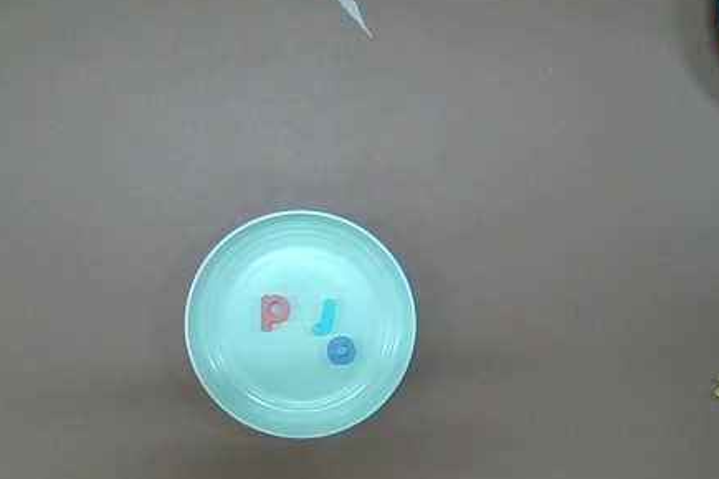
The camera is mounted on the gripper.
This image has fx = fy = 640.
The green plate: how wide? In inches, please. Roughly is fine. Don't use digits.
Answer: Eight inches
